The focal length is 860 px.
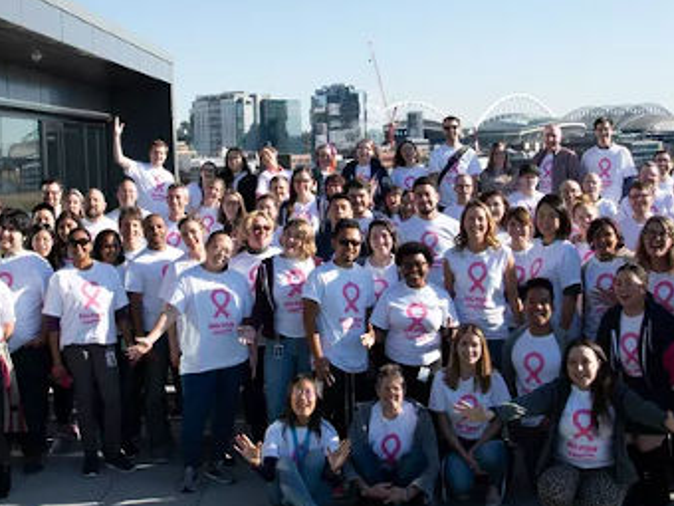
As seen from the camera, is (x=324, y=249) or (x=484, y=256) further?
(x=324, y=249)

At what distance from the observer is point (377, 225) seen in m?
5.88

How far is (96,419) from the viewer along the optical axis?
245 inches

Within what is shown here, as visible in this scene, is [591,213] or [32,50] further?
[32,50]

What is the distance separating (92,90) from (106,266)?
13.4 m

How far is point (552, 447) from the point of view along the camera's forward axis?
17.1 ft

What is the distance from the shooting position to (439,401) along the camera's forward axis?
217 inches

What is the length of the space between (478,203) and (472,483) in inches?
72.4

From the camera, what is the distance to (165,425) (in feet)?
21.5

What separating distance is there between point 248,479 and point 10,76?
10813 mm

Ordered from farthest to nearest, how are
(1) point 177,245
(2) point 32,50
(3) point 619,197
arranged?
(2) point 32,50 → (3) point 619,197 → (1) point 177,245

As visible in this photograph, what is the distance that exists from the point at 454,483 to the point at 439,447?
24 cm

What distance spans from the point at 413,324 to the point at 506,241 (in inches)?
46.9

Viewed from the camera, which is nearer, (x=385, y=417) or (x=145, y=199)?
(x=385, y=417)

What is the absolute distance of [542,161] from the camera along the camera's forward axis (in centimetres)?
906

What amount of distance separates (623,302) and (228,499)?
2765 millimetres

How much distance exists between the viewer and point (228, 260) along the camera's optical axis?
19.7 ft

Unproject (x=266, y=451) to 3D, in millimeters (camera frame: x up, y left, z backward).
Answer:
(-1159, 419, -5158)

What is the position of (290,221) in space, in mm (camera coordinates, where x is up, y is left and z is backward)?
(220, 322, -5901)

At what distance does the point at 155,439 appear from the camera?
651 cm

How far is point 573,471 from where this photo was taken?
196 inches

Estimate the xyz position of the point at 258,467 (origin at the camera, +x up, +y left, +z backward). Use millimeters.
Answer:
(-1251, 465, -5158)

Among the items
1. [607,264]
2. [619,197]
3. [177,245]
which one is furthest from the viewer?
[619,197]
